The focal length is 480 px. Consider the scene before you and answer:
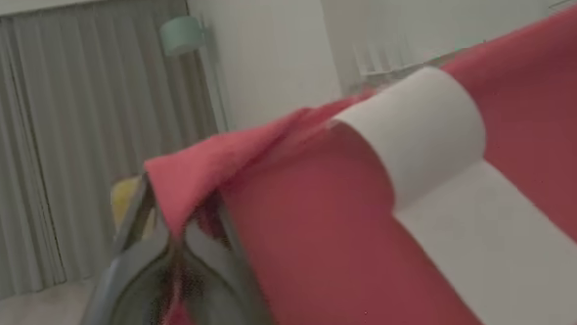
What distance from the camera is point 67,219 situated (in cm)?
325.5

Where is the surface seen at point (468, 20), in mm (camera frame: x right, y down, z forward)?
(576, -469, 1712)

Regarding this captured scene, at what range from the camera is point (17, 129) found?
3134mm

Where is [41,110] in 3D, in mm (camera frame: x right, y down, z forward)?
(-1784, -380, 3207)

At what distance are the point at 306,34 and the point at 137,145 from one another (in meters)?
1.86

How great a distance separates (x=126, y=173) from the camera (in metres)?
3.39

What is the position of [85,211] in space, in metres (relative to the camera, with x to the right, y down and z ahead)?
(-1.467, 0.371, 3.309)

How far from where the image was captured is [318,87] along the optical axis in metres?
2.14

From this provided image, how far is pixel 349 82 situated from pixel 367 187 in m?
1.91

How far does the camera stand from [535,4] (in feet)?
4.90

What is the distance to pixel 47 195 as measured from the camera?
3.21m

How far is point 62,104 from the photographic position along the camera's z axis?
3267 mm

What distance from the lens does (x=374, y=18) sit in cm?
204.4

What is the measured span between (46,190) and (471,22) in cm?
283.9

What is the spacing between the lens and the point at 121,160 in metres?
3.43

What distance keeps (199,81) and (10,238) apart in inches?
72.24
